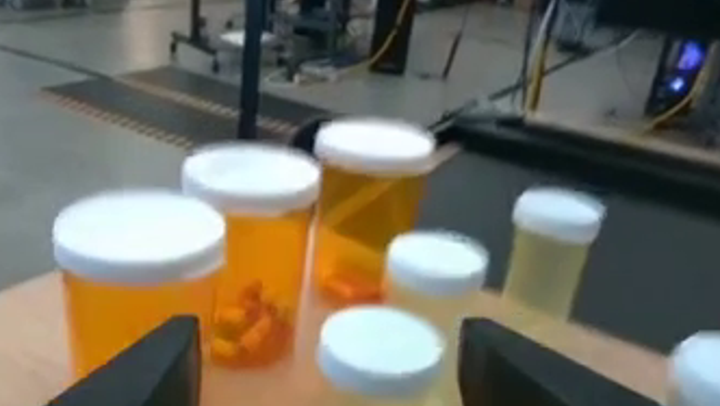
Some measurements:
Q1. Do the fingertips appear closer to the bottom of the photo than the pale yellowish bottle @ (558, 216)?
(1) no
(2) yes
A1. (2) yes

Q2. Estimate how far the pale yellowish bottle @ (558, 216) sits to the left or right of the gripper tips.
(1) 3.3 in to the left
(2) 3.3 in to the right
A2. (2) 3.3 in to the right

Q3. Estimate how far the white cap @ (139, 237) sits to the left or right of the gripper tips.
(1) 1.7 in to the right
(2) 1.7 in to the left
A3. (2) 1.7 in to the left

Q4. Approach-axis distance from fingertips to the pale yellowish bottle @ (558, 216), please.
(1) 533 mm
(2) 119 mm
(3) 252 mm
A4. (2) 119 mm

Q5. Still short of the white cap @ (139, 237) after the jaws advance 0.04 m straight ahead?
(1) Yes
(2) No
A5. (1) Yes

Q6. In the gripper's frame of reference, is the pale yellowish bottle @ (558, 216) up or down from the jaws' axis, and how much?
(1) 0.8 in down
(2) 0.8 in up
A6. (1) 0.8 in down

